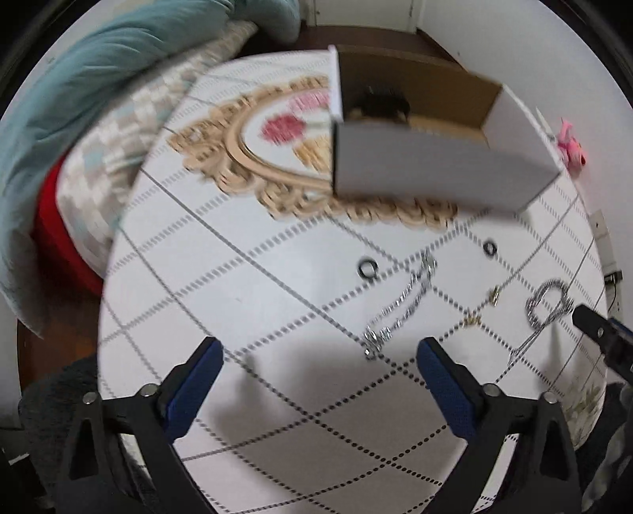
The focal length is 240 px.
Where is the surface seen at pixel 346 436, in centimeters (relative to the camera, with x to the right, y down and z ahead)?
(1.7, 10.6, 12.7)

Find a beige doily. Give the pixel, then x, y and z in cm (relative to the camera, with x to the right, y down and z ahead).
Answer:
[285,197], at (-2.5, -5.4, 17.8)

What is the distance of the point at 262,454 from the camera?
12.3cm

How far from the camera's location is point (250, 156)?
193 mm

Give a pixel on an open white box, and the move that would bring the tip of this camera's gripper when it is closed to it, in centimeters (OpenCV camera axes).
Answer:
(431, 169), offset (7.4, -10.0, 0.7)

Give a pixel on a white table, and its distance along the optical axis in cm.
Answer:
[245, 316], 15.2 cm

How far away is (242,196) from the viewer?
180 millimetres

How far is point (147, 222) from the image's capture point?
178 millimetres

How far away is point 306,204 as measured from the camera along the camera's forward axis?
0.574ft

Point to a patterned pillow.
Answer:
[118,150]

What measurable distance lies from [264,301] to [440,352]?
11.0 cm

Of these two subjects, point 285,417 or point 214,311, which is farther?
point 214,311

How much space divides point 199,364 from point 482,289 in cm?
18.5

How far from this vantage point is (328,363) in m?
0.142

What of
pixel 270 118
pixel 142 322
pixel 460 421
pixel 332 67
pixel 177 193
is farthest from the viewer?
pixel 270 118

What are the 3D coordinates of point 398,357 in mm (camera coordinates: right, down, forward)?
(50, 56, 141)

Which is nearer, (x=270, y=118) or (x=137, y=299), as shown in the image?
(x=137, y=299)

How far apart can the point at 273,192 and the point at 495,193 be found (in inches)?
7.02

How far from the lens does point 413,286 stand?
0.154 meters

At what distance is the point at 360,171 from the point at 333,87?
2.30 inches

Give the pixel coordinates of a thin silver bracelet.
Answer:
(400,308)

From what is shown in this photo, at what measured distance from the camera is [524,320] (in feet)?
0.464

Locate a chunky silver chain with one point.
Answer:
(547,304)
